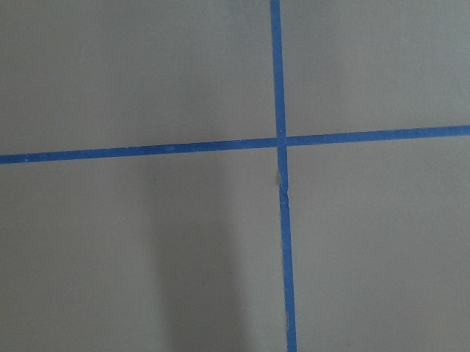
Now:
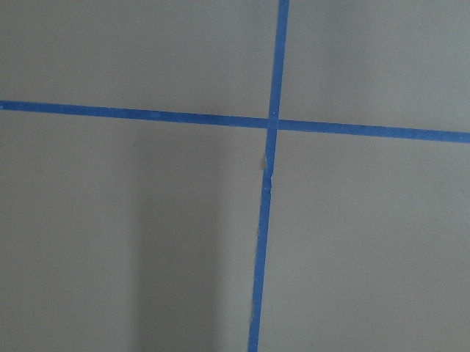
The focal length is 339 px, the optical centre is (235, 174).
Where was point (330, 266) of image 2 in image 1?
[355, 268]
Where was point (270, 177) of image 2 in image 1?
[286, 192]
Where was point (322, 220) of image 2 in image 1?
[341, 225]
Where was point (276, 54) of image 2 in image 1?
[276, 77]
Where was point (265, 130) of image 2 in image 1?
[275, 148]
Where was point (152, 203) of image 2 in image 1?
[178, 231]
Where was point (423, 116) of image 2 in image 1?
[422, 116]
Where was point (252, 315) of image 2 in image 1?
[288, 324]
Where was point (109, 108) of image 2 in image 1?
[126, 148]
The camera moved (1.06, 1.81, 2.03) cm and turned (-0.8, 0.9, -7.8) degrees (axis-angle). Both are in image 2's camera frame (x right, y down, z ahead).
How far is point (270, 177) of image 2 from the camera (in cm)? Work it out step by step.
Match in image 1: (286, 192)
Lens distortion: small
Without the rotation = (286, 192) rotated by (0.8, -0.9, 7.8) degrees = (278, 194)
Shift in y = 194 - 177 = 17 px
Pixels from centre = 194 - 174 = 20 px
Depth = (focal length * move down - pixels from centre * move ahead) / shift = (339 * 1.81 - 20 * 2.03) / 17 = (613.59 - 40.6) / 17 = 572.99 / 17 = 33.7 cm
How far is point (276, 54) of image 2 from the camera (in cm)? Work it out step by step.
Match in image 1: (276, 77)
Lens distortion: small
Without the rotation = (276, 77) rotated by (0.8, -0.9, 7.8) degrees = (284, 78)
Shift in y = 78 - 54 = 24 px
Pixels from centre = 78 - 174 = -96 px
Depth = (focal length * move down - pixels from centre * move ahead) / shift = (339 * 1.81 - (-96) * 2.03) / 24 = (613.59 - (-194.88)) / 24 = 808.47 / 24 = 33.7 cm
